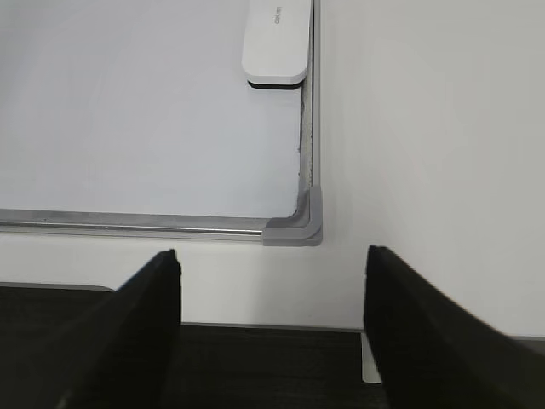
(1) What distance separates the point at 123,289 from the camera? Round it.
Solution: Close to 9 cm.
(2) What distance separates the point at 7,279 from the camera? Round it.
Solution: Close to 32 cm.
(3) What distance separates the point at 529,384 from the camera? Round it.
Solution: Close to 6 cm.
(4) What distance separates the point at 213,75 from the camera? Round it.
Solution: Close to 40 cm.
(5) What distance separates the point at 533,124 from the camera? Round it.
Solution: Close to 37 cm.
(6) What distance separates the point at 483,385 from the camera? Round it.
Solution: Close to 6 cm.
